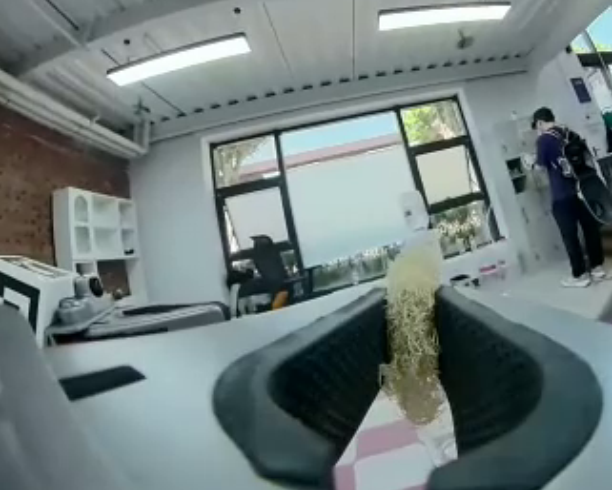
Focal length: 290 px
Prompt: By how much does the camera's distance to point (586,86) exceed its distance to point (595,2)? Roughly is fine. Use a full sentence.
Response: The depth of point (586,86) exceeds that of point (595,2) by 1.4 m.

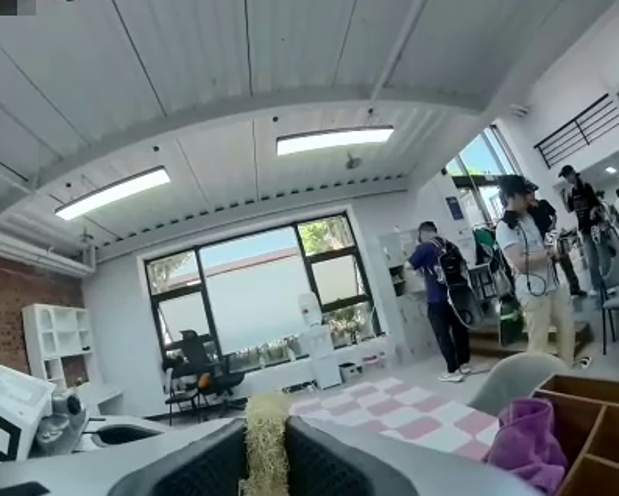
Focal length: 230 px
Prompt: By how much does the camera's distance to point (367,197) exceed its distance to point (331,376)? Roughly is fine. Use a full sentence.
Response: The depth of point (367,197) exceeds that of point (331,376) by 1.4 m.

